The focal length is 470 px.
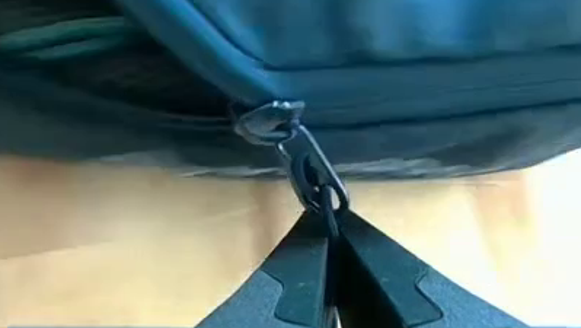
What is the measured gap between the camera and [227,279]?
16.0cm

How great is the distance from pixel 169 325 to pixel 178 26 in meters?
0.105

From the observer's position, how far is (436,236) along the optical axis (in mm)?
181

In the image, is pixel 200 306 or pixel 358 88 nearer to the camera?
pixel 358 88

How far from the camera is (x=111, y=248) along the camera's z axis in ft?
0.505

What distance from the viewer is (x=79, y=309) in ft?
0.486

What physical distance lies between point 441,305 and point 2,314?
0.448 feet

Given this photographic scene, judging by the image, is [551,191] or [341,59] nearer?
[341,59]

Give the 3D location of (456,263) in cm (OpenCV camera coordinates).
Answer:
(6.3, 3.8, 18.1)

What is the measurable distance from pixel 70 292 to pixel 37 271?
12 millimetres

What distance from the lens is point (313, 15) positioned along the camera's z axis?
0.307 ft

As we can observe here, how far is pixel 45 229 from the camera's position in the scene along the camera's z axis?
151 millimetres

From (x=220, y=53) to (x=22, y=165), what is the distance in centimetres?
10.0

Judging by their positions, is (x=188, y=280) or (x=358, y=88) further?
(x=188, y=280)

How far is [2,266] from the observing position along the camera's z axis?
0.478 ft

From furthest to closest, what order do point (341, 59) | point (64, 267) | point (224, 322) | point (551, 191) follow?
point (551, 191) → point (64, 267) → point (341, 59) → point (224, 322)

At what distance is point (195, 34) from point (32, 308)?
0.110 metres

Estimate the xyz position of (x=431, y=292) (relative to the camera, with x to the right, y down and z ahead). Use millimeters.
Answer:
(20, 18, 68)

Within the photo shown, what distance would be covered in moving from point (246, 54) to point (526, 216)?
0.151 meters

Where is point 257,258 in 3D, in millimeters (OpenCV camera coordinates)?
(-12, 32, 164)

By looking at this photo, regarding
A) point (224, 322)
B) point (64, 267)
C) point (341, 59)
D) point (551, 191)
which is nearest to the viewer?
point (224, 322)

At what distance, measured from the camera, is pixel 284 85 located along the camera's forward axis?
9.6cm

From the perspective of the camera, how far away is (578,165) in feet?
0.671
